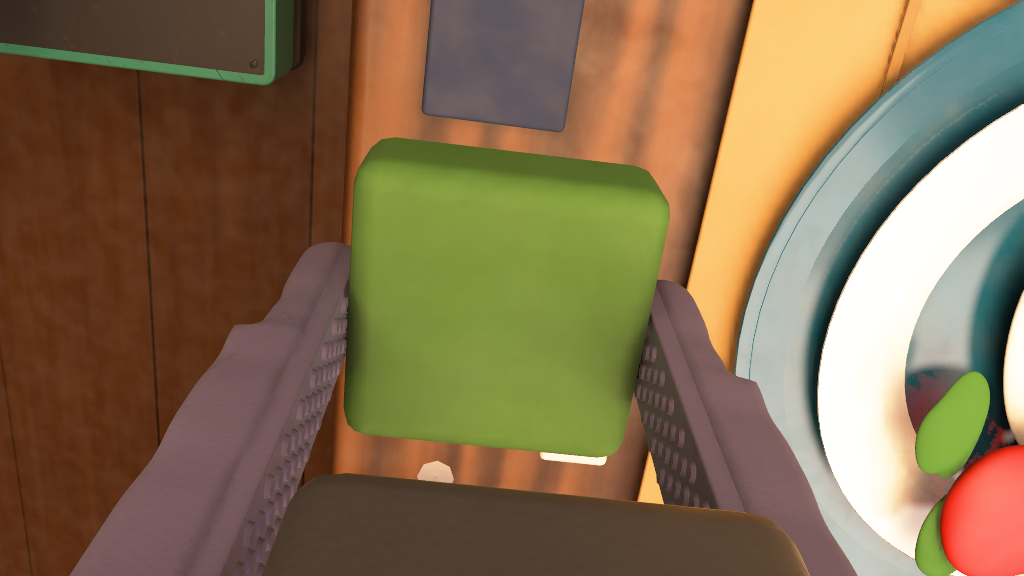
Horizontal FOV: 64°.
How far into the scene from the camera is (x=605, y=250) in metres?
0.139

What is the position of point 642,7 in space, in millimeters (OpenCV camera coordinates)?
(87, -186, 540)

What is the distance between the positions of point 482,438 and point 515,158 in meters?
0.053

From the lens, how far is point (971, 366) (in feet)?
2.026

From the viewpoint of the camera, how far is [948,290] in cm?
59.2

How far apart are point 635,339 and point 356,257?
52mm

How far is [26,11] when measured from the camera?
103.0 centimetres

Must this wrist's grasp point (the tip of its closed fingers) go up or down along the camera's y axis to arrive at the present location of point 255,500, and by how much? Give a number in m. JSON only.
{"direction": "down", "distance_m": 0.022}

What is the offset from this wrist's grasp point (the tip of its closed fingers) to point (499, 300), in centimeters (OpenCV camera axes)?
(0.1, 0.0, -2.6)

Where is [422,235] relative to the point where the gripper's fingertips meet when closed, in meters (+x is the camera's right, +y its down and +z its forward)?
(-0.012, -0.011, -0.031)

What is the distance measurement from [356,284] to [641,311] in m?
0.050

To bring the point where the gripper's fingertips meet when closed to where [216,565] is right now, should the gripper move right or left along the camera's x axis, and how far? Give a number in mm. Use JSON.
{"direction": "left", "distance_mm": 27}

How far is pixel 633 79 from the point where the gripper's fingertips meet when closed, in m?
0.426

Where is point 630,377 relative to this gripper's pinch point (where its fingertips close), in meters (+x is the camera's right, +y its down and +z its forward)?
(0.025, 0.014, -0.018)

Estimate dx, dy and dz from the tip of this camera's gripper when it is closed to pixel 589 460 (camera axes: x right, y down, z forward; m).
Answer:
(0.066, 0.137, 0.488)

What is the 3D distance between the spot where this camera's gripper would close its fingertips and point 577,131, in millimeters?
423

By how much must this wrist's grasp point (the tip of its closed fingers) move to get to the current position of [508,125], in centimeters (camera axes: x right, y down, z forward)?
(0.1, -11.5, 39.7)

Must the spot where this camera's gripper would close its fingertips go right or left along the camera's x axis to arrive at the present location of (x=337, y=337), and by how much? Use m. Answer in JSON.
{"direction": "left", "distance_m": 0.028}

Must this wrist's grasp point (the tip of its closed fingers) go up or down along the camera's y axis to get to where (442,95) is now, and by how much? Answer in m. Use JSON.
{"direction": "up", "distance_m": 0.133}

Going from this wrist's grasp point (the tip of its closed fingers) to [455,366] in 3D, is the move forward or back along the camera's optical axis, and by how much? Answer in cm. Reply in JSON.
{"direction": "back", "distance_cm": 2.1}
